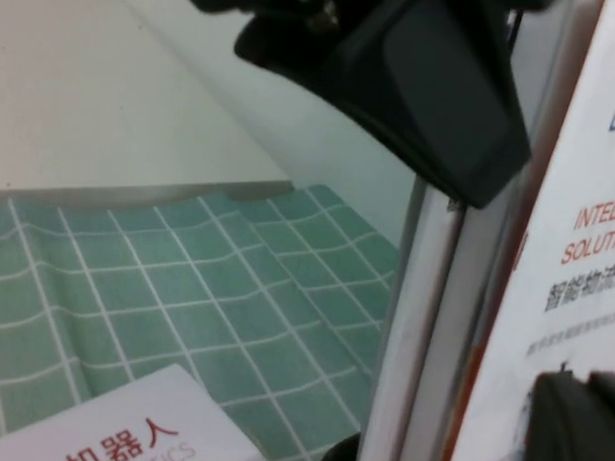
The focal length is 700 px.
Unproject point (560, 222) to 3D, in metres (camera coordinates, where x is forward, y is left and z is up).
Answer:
(0.217, -0.077, 0.002)

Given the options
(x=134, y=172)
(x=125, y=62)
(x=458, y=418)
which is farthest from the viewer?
(x=125, y=62)

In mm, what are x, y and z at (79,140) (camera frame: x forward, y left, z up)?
(683, 221, 87)

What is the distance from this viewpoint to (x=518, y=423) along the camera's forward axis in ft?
0.859

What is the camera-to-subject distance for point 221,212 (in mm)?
620

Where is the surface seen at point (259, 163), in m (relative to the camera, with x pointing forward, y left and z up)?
(0.739, 0.050, 0.070)

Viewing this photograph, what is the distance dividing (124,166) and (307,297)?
23.7 cm

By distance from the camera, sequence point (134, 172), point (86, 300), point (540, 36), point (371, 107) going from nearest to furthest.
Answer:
point (371, 107) < point (540, 36) < point (86, 300) < point (134, 172)

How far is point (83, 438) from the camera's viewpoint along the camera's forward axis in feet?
0.798

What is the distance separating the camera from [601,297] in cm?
25.5

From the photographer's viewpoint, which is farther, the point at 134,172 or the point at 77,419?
the point at 134,172

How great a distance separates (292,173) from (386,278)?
214 mm

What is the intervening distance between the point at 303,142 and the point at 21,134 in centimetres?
27.7

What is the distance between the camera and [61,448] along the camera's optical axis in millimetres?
238

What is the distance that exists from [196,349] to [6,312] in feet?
0.407

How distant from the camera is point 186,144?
2.403 ft

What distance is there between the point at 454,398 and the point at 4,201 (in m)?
0.456

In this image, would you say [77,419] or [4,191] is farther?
[4,191]

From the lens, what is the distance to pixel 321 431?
427 mm

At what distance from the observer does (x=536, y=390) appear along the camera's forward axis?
112mm

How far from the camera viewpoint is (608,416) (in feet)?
0.316

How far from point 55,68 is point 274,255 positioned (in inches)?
16.18

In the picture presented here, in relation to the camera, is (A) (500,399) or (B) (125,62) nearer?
(A) (500,399)
